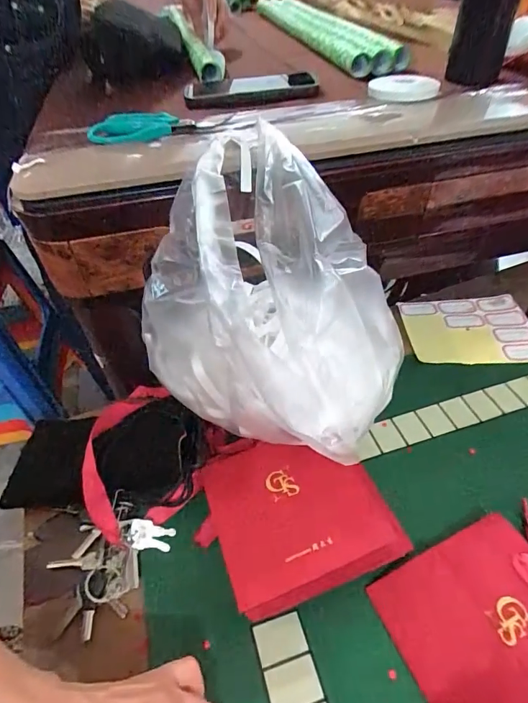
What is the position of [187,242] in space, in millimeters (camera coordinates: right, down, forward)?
(-70, -99, 378)

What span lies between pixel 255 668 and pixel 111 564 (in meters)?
0.152

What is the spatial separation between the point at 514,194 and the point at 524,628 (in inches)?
16.91

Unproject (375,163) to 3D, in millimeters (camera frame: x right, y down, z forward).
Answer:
(112, -189, 418)

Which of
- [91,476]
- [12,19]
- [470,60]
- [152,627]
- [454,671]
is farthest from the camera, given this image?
[12,19]

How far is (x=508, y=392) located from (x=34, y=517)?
54.5 centimetres

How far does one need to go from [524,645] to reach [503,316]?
403 millimetres

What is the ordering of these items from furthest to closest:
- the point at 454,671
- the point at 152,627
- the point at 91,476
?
the point at 91,476 → the point at 152,627 → the point at 454,671

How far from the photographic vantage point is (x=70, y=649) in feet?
1.099

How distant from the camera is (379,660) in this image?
1.068 ft

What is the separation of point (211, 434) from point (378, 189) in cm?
31.5

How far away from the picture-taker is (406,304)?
0.618 meters

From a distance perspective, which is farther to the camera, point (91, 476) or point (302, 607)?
point (91, 476)

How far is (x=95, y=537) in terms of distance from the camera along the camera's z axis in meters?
0.404

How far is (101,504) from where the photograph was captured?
399 millimetres

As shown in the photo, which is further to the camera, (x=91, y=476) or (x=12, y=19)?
(x=12, y=19)

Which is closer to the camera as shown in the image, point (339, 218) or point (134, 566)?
point (339, 218)

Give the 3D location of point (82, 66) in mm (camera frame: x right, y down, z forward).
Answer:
(-272, -427, 621)

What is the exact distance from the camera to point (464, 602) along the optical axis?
0.339 m

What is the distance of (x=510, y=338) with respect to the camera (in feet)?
1.817

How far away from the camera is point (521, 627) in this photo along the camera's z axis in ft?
1.063

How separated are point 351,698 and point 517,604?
0.151m

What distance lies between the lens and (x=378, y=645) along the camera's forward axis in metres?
0.332
